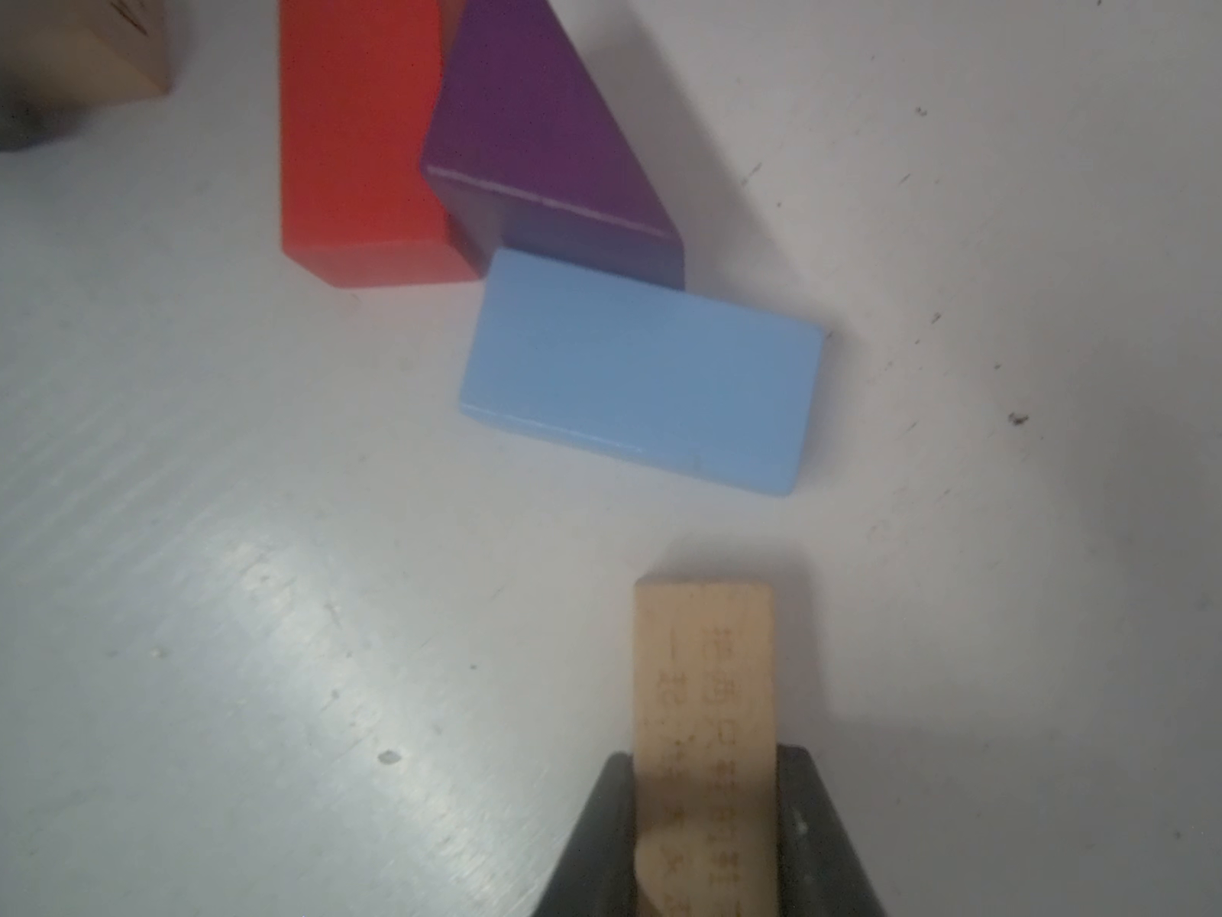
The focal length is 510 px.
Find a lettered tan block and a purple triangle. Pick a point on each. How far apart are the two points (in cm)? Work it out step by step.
Lettered tan block: pixel (702, 666), depth: about 8.3 cm
Purple triangle: pixel (534, 120), depth: about 7.8 cm
Gap in the image plane: about 8.3 cm
Depth gap = 8.3 - 7.8 = 0.5 cm
Straight-line distance = sqrt(gap in the image plane^2 + depth gap^2) = sqrt(8.3^2 + 0.5^2) = 8.3 cm
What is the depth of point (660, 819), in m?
0.080
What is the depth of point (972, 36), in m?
0.110
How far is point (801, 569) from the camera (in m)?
0.100
